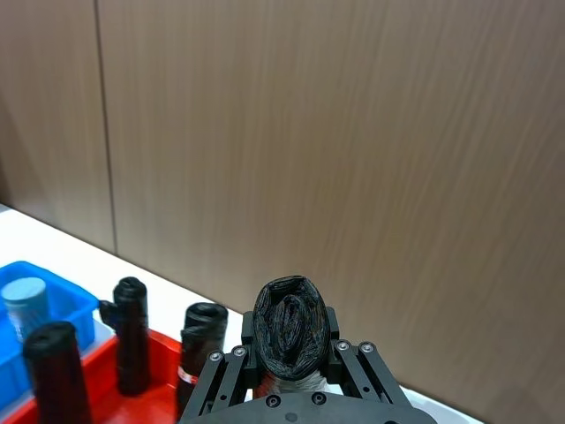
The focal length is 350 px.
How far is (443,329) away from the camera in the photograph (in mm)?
454

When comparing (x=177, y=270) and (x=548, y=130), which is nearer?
(x=548, y=130)

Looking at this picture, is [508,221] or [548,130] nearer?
[548,130]

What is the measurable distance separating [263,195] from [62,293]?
0.33 m

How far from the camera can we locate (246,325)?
0.486ft

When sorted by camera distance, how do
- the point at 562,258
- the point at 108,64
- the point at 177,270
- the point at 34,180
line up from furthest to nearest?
the point at 34,180 → the point at 177,270 → the point at 108,64 → the point at 562,258

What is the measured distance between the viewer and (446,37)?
13.16 inches

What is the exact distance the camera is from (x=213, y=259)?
594 millimetres

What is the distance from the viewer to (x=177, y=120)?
52.3cm

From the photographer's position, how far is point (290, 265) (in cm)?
52.9

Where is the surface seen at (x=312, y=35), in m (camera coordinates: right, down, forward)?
(0.035, -0.201, 0.394)

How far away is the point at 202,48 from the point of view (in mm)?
463

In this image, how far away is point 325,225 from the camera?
1.562 ft

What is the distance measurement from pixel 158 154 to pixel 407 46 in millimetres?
397

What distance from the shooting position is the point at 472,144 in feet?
1.18

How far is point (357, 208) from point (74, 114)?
0.52 meters

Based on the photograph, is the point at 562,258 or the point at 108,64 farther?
the point at 108,64

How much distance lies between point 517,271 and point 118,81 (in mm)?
611

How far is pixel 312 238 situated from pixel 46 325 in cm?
32.2

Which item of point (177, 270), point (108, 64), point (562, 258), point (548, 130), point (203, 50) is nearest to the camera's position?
point (548, 130)

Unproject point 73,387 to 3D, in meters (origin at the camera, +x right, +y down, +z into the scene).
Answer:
(-0.199, 0.168, 0.330)

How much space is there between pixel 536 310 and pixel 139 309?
17.69 inches

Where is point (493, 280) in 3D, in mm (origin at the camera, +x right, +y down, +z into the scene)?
(246, 79, 401)
